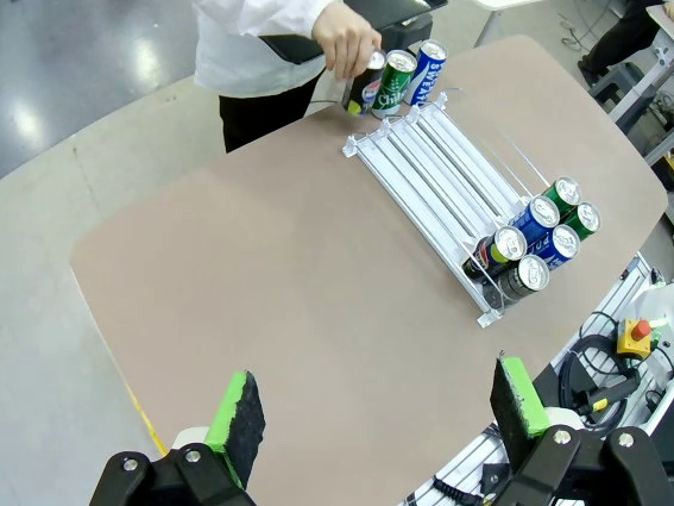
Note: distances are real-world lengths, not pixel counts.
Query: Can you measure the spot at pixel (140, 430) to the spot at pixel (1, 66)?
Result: 2.11 m
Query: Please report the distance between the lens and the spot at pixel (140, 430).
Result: 1.24 m
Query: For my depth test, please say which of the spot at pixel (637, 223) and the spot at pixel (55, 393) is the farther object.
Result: The spot at pixel (55, 393)
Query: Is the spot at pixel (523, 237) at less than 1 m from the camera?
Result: Yes
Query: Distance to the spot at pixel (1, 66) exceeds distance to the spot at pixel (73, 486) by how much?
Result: 0.62 m
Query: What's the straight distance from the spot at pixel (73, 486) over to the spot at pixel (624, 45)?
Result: 3.34 m
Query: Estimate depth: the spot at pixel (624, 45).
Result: 1.90 m
